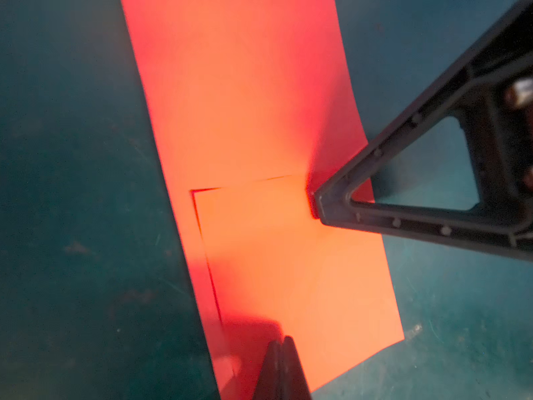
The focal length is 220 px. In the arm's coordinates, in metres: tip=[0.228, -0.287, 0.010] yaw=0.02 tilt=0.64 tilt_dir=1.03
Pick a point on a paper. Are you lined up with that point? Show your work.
Paper: at (241, 104)
Spot straight below the gripper: (277, 338)
Offset right in the picture: about -0.016 m
Offset up in the picture: about 0.093 m
Picture right, in the arm's axes = (cos(yaw), sin(yaw)) = (cos(0.02), sin(0.02)) = (1.000, 0.020)
Picture up, in the arm's axes = (-sin(yaw), cos(yaw)) = (-0.020, 1.000)
Move = offset right * picture right + offset up * picture up = -0.016 * (1.000, 0.020) + 0.093 * (-0.020, 1.000) = (-0.018, 0.093) m
Goal = tip + move = (0.228, -0.287) + (-0.018, 0.093) = (0.210, -0.194) m
Length of the move = sqrt((-0.018)^2 + 0.093^2) = 0.095 m
Lined up (within 0.02 m)? 0.095 >= 0.02, so no
